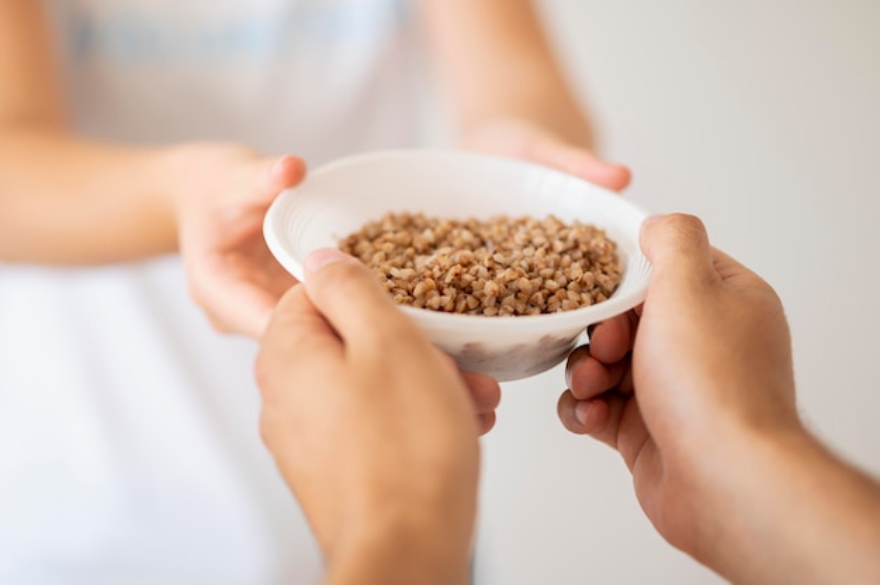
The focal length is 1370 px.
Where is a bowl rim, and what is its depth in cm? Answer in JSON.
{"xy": [474, 319], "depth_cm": 51.3}
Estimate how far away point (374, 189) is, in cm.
64.3
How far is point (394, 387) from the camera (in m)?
0.461
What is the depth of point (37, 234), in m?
0.720
